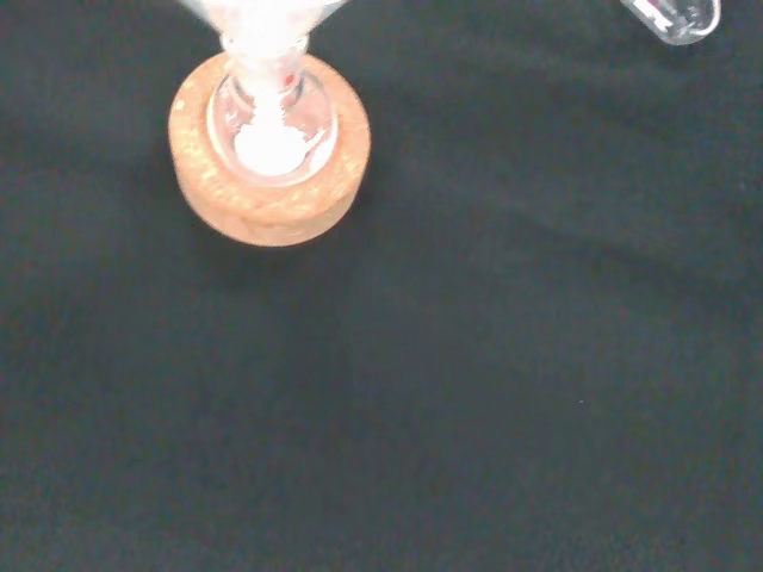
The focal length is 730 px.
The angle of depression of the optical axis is 69 deg.
